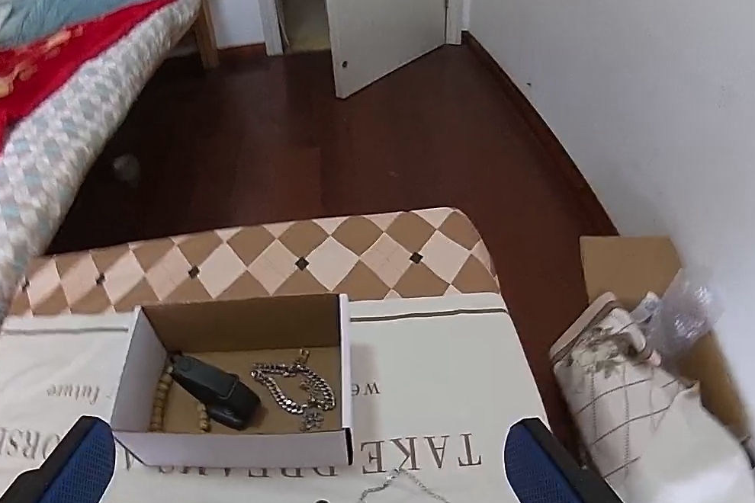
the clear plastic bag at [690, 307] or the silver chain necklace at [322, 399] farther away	the clear plastic bag
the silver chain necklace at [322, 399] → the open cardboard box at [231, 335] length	100 mm
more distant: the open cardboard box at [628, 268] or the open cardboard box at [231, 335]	the open cardboard box at [628, 268]
